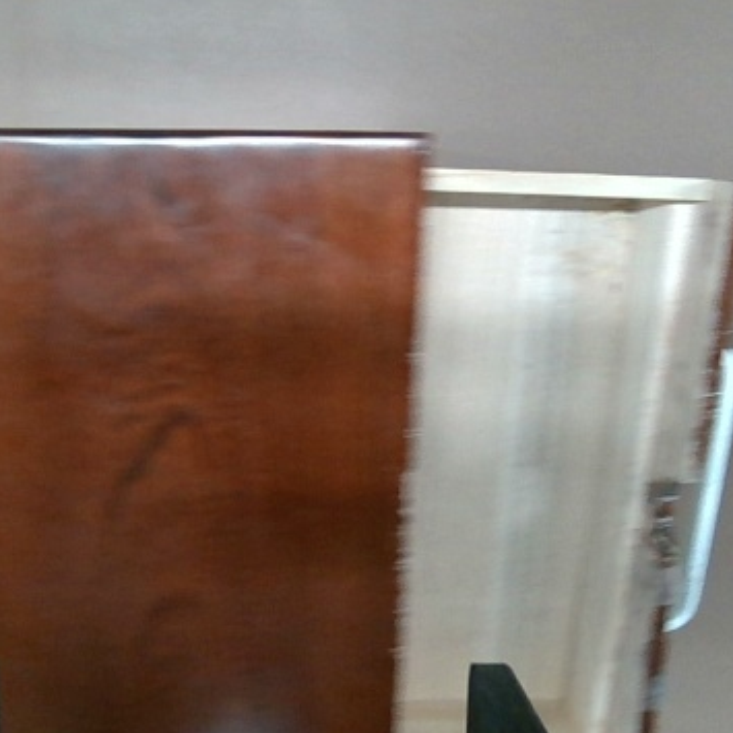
**Question:** To get my fingers lined up with the drawer at column 544, row 475, which way and how far do I move sideways?
[a] right: 0.16 m
[b] left: 0.16 m
**Answer:** a

**Question:** Compute the distance along the gripper's forward axis from the finger tips to the drawer at column 544, row 475.
[a] 0.28 m
[b] 0.60 m
**Answer:** a

